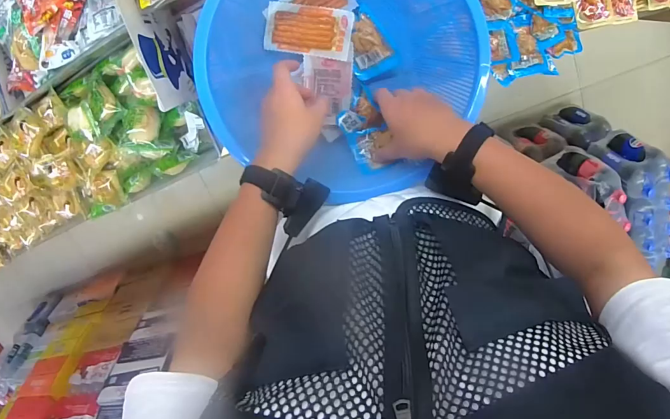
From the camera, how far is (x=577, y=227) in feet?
1.041

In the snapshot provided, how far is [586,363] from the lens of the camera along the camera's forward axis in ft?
0.676

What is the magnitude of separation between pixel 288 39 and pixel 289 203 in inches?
9.29

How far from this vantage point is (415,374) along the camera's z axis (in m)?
0.229

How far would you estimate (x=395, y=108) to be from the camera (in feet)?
1.498

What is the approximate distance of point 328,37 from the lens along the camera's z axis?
502mm

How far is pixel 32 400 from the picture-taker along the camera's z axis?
88.4 cm

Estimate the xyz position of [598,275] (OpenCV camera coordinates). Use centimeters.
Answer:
(25.0, 6.6, 30.9)

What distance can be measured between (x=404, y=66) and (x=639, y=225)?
3.053ft

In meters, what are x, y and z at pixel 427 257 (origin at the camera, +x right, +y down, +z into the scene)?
(0.076, 0.039, 0.315)

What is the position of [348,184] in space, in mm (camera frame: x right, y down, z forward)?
(19, -33, 519)

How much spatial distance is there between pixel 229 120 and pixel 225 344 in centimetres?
31.2

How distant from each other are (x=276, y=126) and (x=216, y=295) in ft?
0.629

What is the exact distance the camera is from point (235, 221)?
0.400 m

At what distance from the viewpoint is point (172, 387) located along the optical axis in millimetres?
284

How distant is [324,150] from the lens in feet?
1.851

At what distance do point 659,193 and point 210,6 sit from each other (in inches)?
46.84
